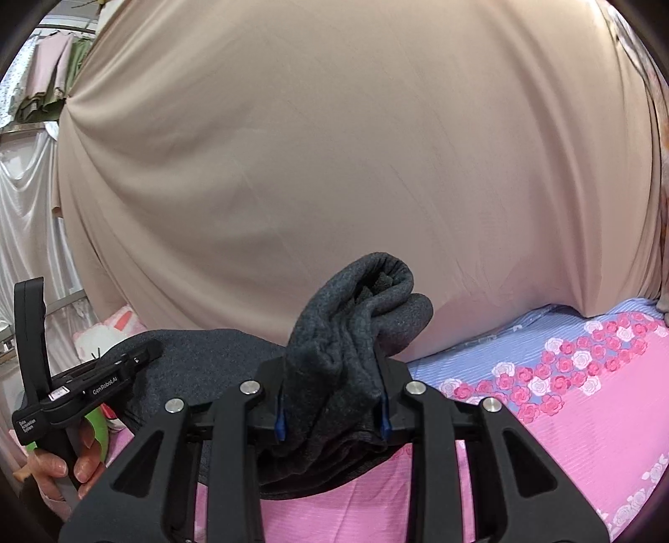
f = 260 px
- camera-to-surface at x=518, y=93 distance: 20.2 cm.
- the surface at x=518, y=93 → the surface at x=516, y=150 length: 8.3 cm.
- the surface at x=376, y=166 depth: 27.3 cm.
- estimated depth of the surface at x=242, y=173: 30.0 cm.
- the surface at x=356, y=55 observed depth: 22.1 cm.
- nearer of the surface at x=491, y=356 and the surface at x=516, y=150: The surface at x=516, y=150.
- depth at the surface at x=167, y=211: 35.4 cm.
